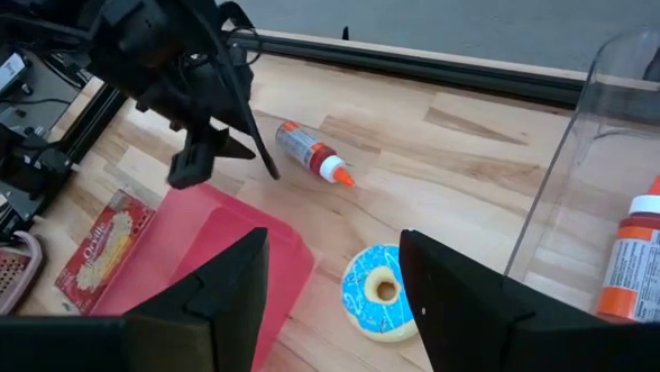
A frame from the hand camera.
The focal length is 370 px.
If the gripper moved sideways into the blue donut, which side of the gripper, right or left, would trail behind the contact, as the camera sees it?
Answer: left
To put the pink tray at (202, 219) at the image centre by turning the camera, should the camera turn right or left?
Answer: left
